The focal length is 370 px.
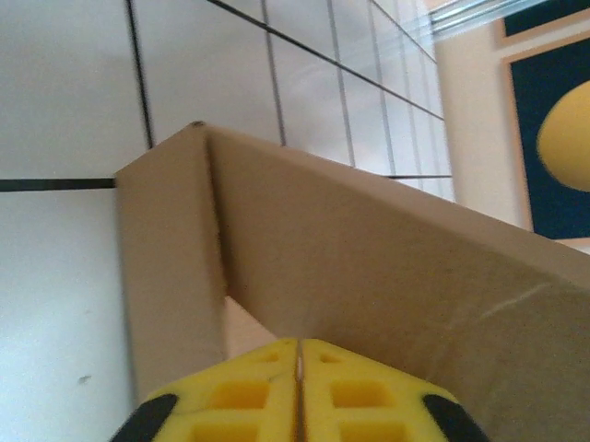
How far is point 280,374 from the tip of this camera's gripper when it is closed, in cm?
2.4

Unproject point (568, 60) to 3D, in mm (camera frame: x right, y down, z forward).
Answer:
(435, -257, 571)

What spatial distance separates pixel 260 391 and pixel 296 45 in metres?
0.253

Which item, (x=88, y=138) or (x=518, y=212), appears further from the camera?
(x=518, y=212)

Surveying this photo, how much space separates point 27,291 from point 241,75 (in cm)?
15.5

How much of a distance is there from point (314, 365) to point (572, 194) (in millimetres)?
682

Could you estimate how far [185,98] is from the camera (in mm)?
176

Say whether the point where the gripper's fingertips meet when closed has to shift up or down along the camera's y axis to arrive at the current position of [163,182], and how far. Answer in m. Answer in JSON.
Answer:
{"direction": "up", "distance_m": 0.047}

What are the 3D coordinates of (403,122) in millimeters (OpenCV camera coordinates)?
(137, -126, 451)

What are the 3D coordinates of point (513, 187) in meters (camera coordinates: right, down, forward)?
(0.380, -0.062, 0.624)

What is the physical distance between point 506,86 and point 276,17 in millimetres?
536

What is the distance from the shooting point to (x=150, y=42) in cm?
16.3

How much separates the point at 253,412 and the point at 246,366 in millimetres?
16

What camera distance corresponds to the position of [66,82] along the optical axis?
0.132 meters

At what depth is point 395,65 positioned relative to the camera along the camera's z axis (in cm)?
45.0

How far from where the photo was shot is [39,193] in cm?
12.1

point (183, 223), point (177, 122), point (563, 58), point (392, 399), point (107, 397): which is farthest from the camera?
point (563, 58)

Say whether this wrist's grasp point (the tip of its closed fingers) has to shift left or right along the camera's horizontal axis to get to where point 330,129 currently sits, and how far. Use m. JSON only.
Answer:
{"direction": "right", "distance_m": 0.028}

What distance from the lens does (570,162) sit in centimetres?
58.2

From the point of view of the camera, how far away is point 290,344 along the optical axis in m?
0.084

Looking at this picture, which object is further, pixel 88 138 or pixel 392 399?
pixel 88 138

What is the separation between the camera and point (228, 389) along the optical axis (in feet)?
0.229

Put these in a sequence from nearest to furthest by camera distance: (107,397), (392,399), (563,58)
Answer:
(392,399) < (107,397) < (563,58)

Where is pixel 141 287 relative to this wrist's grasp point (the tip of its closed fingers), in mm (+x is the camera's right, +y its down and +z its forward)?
(-55, -11, 35)

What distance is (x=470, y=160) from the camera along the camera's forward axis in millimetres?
655

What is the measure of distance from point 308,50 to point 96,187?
20.5 centimetres

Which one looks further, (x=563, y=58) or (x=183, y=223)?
(x=563, y=58)
